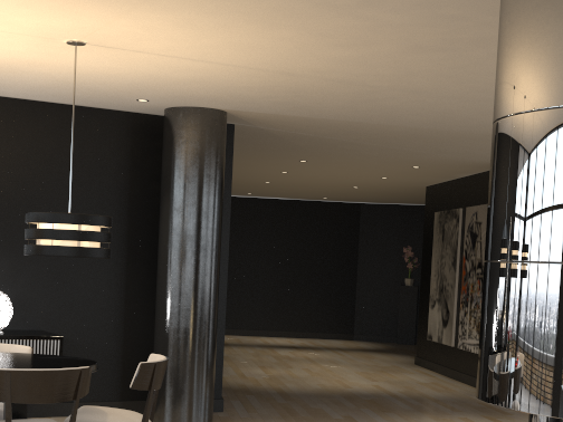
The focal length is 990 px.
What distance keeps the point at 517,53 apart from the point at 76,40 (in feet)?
9.74

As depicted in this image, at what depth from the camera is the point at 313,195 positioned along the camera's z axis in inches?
726

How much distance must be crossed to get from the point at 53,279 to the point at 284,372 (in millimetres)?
5262

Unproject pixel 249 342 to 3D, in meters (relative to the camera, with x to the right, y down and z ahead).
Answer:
(-0.58, 2.39, 17.86)

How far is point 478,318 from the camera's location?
41.0 feet

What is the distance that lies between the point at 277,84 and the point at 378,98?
0.90m

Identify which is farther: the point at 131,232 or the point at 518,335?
the point at 131,232

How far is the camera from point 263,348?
1658cm

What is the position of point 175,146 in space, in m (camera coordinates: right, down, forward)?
(-0.91, -0.54, 8.50)

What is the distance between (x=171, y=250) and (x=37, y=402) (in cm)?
333

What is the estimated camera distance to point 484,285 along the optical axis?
4292 millimetres

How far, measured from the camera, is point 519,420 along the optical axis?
9824 mm

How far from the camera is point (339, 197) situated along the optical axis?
1844 centimetres

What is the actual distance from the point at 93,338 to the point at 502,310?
530 cm

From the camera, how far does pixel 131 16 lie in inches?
215

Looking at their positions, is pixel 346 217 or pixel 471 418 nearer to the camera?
pixel 471 418

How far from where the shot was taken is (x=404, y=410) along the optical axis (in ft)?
33.1

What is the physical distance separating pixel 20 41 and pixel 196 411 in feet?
12.0

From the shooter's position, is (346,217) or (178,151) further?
(346,217)

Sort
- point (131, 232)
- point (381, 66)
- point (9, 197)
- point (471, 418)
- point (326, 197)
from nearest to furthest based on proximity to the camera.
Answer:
point (381, 66) < point (9, 197) < point (131, 232) < point (471, 418) < point (326, 197)

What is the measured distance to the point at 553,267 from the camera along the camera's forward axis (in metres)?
3.85

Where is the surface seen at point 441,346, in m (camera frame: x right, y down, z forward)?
(2.26, 1.92, 13.99)

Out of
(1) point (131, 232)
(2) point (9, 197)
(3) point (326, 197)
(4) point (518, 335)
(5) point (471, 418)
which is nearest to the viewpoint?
(4) point (518, 335)
